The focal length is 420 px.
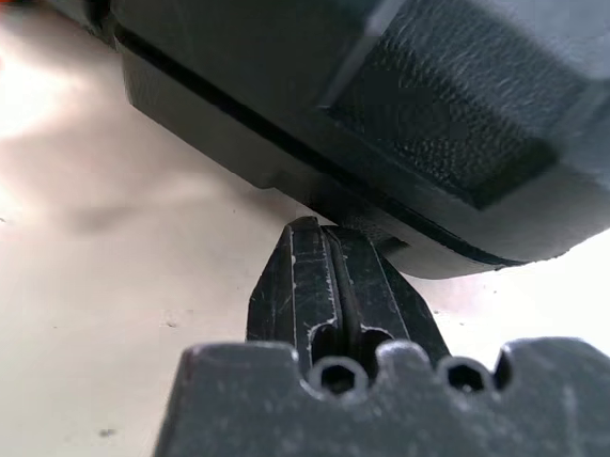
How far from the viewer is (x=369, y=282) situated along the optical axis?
0.07 meters

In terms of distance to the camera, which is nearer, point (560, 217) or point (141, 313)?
point (560, 217)

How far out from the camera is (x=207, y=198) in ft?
0.34

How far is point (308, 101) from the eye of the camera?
0.215 feet

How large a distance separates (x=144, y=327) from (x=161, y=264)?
0.01 metres

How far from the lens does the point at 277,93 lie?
0.07m

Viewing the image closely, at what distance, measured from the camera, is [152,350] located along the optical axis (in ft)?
0.30

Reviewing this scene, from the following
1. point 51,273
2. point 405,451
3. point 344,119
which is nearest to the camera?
point 405,451

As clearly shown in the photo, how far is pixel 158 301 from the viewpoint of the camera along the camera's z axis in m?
0.10

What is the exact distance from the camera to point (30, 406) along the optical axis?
0.264 feet

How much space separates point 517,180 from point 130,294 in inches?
3.14

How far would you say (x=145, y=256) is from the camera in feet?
0.32

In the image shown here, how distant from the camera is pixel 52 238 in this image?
0.301 ft

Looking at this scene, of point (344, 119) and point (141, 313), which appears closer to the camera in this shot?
point (344, 119)

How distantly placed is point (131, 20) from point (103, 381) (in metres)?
0.07

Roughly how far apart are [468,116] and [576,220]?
0.084 ft

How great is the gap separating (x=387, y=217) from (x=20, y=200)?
3.15 inches

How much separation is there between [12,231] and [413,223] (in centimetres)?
8.4

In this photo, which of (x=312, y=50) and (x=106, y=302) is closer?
(x=312, y=50)

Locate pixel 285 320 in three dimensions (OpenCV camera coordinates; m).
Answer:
(-0.003, 0.014, 0.063)

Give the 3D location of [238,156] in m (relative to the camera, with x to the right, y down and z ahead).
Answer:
(-0.014, -0.016, 0.092)

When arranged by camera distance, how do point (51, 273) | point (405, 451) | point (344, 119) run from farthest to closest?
point (51, 273), point (344, 119), point (405, 451)

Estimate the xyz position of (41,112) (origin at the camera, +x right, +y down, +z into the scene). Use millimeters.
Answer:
(-63, -28, 98)
